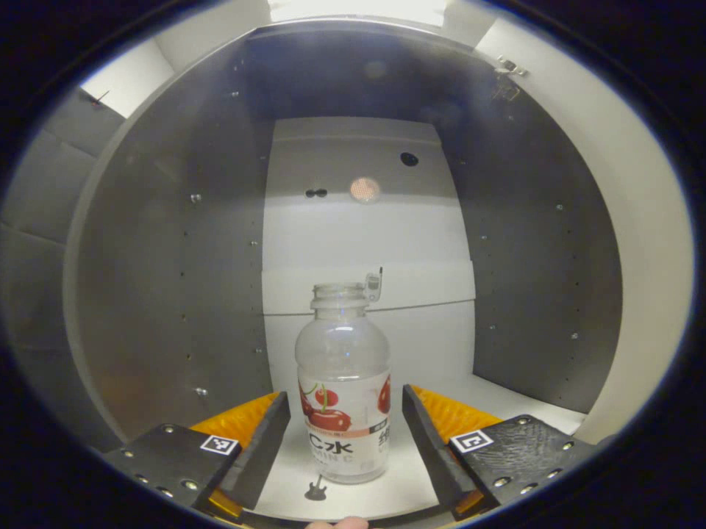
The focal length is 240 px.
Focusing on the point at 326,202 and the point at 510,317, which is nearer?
the point at 510,317

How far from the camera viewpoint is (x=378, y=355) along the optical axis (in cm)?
14.5

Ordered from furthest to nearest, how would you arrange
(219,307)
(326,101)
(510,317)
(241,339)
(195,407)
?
(326,101)
(510,317)
(241,339)
(219,307)
(195,407)

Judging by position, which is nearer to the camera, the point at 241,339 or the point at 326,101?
the point at 241,339

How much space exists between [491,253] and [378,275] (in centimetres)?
20.2

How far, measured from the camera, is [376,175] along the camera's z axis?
419 millimetres

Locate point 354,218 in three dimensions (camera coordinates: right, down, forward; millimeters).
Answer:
(3, -89, 395)

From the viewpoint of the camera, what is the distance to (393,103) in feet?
1.299

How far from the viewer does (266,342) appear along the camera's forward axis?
33.8cm

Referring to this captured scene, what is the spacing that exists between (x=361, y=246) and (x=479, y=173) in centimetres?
26.7

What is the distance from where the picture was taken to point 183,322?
0.130 m

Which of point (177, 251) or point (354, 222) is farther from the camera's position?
point (354, 222)

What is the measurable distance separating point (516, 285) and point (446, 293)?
131mm

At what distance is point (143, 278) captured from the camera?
92 mm

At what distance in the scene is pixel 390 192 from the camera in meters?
0.415

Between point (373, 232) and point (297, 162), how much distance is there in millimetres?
212

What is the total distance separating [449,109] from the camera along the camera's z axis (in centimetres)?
37.9

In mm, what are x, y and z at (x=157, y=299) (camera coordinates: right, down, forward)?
(-116, 24, 104)

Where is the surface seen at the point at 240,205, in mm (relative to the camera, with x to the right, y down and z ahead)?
(-140, -86, 265)

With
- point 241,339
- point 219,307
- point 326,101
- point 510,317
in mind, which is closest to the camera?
point 219,307

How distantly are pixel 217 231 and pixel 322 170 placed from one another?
0.903 feet

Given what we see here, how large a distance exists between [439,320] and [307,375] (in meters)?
0.308

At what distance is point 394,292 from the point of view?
0.380 m
